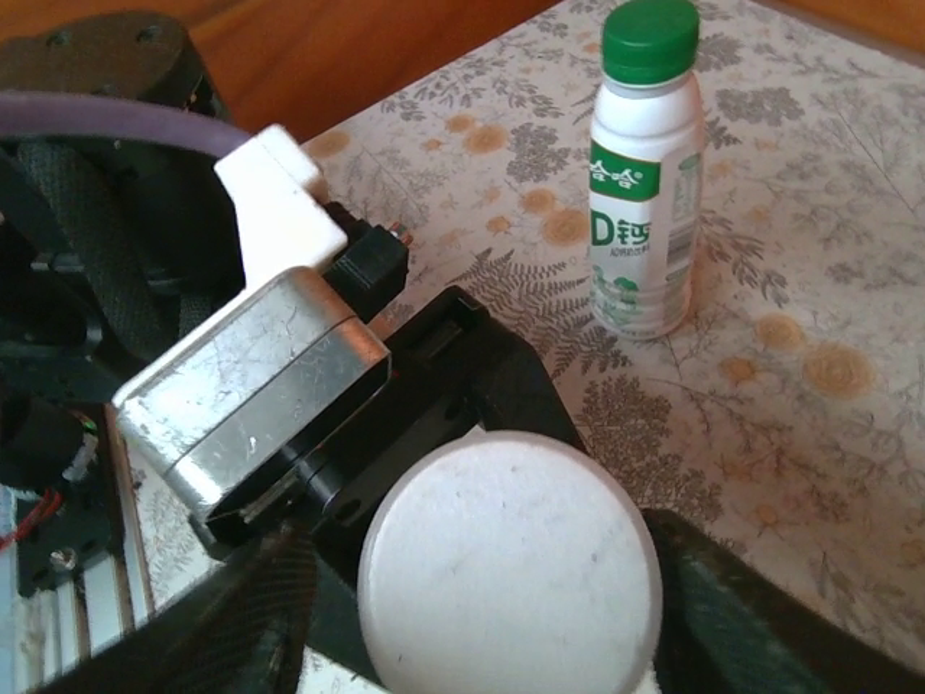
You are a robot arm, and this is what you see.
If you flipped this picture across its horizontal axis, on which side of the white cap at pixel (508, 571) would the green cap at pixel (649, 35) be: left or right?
Right
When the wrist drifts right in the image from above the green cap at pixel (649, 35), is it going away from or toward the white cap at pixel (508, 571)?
Away from
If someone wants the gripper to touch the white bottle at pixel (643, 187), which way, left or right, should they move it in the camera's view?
Right
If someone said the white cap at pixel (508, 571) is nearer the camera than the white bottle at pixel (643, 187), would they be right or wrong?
Right
